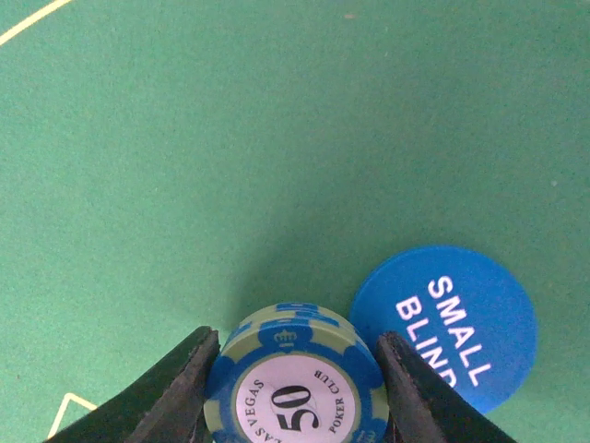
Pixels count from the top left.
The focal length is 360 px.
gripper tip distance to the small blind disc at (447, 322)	1.6 in
